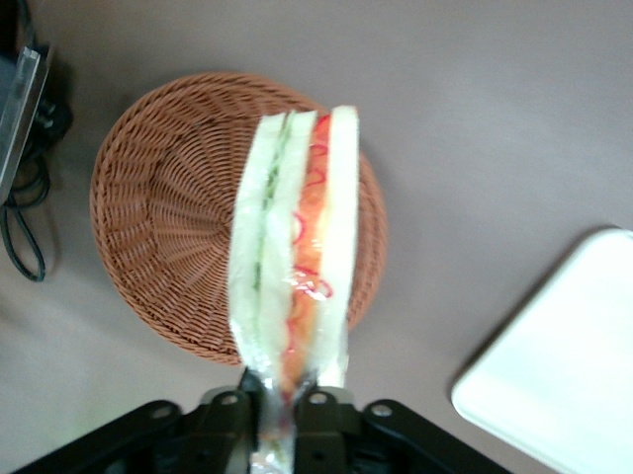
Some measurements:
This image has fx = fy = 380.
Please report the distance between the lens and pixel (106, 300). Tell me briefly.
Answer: Looking through the camera, pixel (106, 300) is about 48.2 cm away.
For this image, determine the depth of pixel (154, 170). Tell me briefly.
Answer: The distance between the lens and pixel (154, 170) is 40.0 cm.
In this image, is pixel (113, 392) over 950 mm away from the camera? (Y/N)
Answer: N
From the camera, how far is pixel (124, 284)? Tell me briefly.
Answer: From the lens, pixel (124, 284) is about 40.4 cm away.
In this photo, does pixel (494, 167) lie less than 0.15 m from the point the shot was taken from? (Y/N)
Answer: N
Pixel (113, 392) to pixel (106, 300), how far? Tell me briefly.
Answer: The distance of pixel (113, 392) from pixel (106, 300) is about 14.7 cm.
